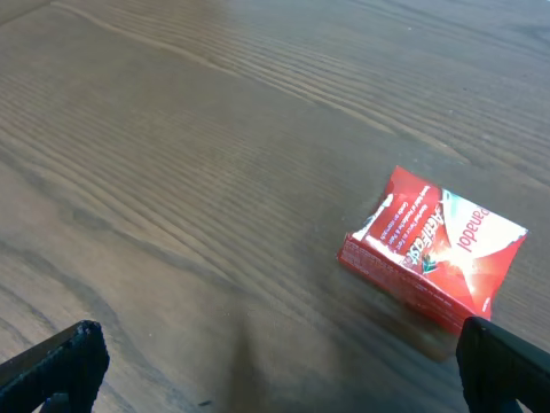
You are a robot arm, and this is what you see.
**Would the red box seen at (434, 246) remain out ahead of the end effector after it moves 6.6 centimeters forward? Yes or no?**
Yes.

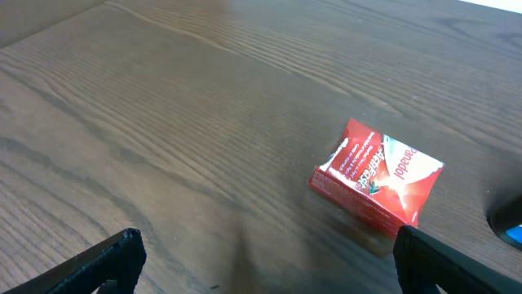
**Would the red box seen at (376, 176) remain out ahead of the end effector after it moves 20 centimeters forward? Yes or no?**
No.

